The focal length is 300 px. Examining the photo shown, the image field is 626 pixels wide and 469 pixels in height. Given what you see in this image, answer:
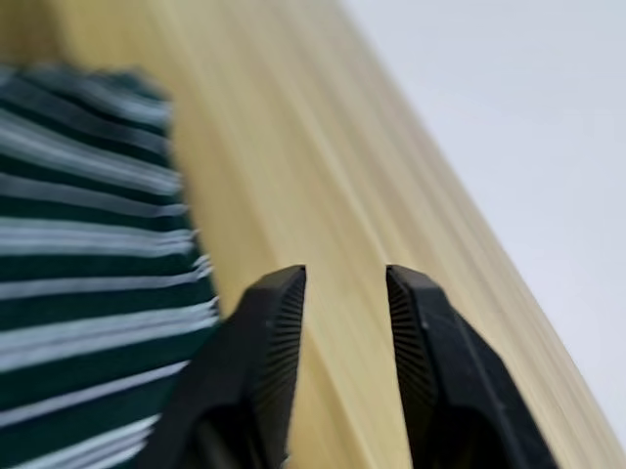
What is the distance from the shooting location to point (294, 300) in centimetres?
8.2

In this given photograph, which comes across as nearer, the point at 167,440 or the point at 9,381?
the point at 167,440

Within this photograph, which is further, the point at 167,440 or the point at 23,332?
the point at 23,332

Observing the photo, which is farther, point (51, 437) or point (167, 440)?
point (51, 437)

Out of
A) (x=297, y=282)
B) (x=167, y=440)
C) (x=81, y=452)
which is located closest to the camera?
(x=167, y=440)

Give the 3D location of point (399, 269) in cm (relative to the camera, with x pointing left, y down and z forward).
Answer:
(-2.6, 0.5, 9.5)

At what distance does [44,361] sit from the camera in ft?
0.39

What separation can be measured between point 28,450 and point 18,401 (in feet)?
0.06

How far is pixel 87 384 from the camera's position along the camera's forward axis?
0.13 m

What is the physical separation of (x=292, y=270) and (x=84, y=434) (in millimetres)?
112

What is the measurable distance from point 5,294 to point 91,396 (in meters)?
0.05

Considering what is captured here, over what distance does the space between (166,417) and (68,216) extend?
0.481ft

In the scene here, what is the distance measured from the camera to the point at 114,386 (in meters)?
0.13

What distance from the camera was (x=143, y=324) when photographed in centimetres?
15.1

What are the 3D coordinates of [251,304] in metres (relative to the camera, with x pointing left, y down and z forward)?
(0.015, 0.012, 0.069)

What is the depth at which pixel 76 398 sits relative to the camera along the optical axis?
121 mm

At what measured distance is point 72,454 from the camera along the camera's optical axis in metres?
0.11

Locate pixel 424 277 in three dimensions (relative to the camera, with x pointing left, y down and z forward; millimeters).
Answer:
(-30, 7, 84)

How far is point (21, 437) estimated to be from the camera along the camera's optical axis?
0.10 m

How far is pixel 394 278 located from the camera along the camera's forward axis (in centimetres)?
8.3

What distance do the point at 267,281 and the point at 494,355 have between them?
55 millimetres

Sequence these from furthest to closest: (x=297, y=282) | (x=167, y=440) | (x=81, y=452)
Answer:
1. (x=81, y=452)
2. (x=297, y=282)
3. (x=167, y=440)

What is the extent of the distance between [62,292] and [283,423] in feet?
0.42
